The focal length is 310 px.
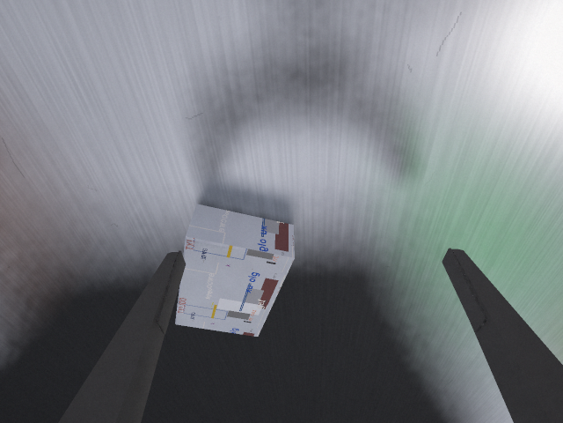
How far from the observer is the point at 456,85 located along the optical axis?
0.379 ft

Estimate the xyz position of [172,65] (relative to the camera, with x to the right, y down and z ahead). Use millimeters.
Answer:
(-39, -52, 112)

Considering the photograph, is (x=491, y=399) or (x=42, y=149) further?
(x=491, y=399)

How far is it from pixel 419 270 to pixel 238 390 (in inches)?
8.64

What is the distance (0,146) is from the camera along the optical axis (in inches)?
5.27

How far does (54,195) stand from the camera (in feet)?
0.494

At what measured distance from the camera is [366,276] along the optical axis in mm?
188

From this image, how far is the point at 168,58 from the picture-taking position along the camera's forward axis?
0.363 ft

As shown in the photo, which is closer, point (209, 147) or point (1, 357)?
point (209, 147)

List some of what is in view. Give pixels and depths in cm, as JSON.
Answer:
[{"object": "box", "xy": [232, 270], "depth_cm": 14.8}]

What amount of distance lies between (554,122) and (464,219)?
0.178ft

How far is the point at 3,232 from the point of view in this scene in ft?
0.548

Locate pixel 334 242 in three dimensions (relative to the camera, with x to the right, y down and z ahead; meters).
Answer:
(0.029, 0.017, 0.170)

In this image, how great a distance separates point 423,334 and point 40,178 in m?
0.254

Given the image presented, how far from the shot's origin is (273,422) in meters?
0.362

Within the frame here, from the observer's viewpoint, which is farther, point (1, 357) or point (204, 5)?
point (1, 357)

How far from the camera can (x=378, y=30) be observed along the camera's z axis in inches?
4.11

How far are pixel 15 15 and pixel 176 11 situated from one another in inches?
2.08
